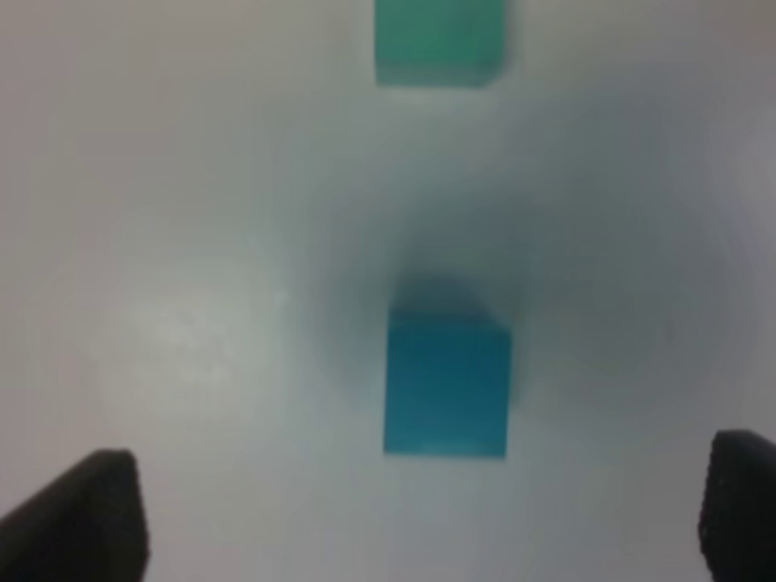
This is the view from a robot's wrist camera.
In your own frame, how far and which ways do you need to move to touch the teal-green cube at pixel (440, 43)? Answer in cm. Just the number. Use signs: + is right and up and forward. (1.8, 5.6, 14.7)
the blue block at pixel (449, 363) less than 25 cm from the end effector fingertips yes
